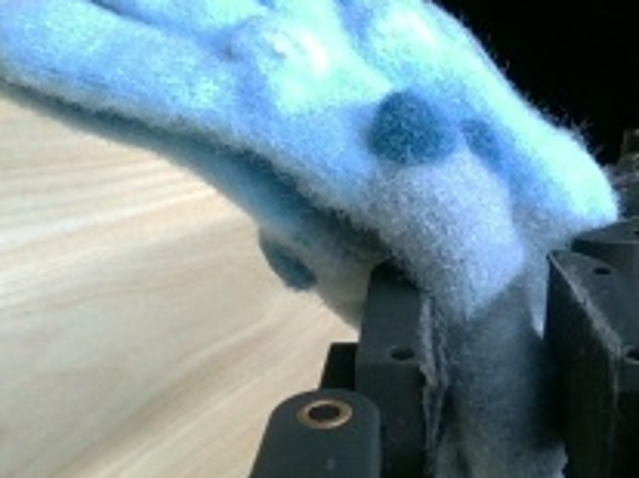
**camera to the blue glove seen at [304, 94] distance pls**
approx. 90 mm

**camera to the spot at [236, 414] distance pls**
approx. 258 mm

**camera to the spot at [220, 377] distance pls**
approx. 263 mm

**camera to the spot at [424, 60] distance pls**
approx. 97 mm

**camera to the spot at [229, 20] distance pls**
approx. 94 mm

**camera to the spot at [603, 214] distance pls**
approx. 113 mm

